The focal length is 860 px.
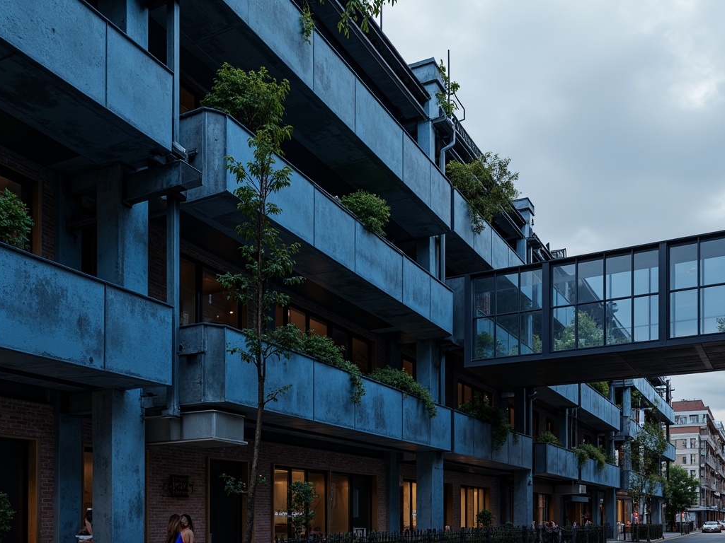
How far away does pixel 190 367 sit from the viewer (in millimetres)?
15505

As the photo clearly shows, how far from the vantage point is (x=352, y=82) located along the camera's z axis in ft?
70.6

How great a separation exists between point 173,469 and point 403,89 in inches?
535

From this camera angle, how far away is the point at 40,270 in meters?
12.1

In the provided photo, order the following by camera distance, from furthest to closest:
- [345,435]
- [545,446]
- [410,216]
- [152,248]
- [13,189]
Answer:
[545,446] → [410,216] → [345,435] → [152,248] → [13,189]

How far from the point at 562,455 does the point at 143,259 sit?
93.3ft

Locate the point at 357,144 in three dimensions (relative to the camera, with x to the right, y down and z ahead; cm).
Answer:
(-14, -329, 2218)

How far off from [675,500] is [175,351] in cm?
7107

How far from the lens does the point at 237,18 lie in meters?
16.8

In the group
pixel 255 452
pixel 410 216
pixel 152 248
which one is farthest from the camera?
pixel 410 216

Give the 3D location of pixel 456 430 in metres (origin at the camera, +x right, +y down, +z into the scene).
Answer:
(3.03, 5.12, 27.56)

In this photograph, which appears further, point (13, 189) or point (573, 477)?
point (573, 477)

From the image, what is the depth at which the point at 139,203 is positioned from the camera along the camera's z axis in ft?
50.1

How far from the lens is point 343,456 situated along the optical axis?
26.3 meters

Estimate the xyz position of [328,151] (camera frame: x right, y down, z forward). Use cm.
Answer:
(-89, -318, 2269)

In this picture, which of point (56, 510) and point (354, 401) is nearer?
point (56, 510)

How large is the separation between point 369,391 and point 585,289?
9275 millimetres

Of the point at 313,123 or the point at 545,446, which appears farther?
the point at 545,446

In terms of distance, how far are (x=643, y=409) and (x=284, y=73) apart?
57.6 metres

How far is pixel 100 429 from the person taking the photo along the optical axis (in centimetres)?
1427

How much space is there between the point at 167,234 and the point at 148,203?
0.66 meters

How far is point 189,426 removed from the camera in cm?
1529

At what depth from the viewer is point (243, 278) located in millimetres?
13270
